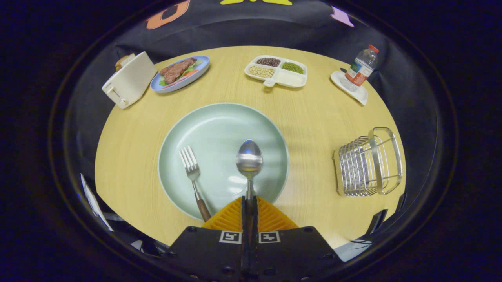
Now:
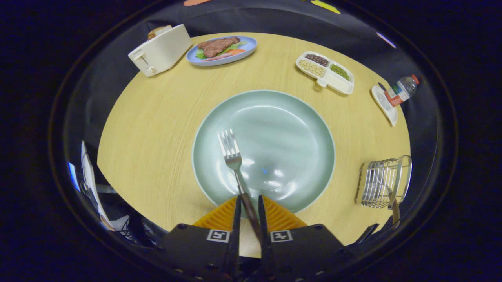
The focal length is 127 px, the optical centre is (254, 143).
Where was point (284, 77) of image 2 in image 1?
[234, 87]
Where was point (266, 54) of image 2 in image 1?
[219, 69]
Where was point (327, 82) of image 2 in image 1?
[276, 81]
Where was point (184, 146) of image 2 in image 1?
[157, 166]
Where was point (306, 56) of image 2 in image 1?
[256, 61]
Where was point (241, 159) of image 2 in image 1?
[199, 170]
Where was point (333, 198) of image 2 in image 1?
[307, 195]
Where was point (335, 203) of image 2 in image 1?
[312, 199]
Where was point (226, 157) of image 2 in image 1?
[187, 170]
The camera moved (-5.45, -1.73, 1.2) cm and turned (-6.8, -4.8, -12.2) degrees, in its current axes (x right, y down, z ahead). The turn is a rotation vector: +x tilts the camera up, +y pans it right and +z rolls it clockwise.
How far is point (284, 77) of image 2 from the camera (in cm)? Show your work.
In image 1: (234, 87)
Lens distortion: too large to triangulate
Estimated depth ≈ 23.3 cm
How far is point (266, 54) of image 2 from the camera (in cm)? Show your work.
In image 1: (219, 69)
Lens distortion: too large to triangulate
Estimated depth ≈ 26.1 cm
